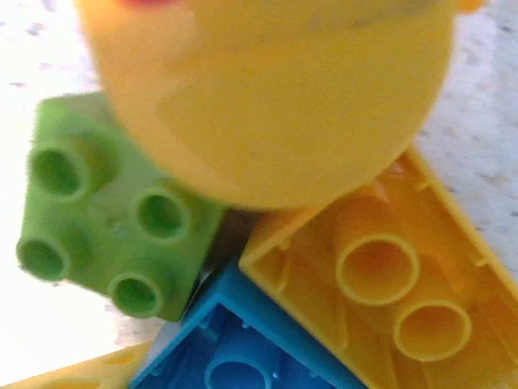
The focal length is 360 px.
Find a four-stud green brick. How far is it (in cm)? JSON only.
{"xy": [109, 230], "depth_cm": 5.9}
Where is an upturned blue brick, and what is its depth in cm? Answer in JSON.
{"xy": [266, 378], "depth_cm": 6.5}
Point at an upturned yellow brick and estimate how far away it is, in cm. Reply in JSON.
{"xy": [404, 304], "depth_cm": 5.7}
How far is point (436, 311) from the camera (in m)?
0.061
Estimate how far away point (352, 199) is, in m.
0.060
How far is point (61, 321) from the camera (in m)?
0.095
